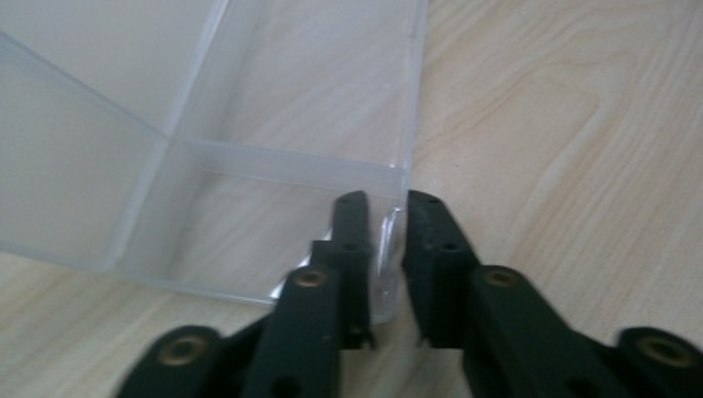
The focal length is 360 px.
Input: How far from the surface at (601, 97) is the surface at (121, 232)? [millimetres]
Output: Around 181 mm.
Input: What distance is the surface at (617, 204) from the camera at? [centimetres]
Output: The depth is 12.2 cm.
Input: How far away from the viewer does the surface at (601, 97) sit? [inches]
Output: It's roughly 5.5 in from the lens.
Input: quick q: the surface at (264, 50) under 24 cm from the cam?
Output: Yes
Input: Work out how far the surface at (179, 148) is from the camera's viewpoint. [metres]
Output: 0.129 m, roughly.
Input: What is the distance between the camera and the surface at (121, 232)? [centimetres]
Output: Close to 11.6 cm.
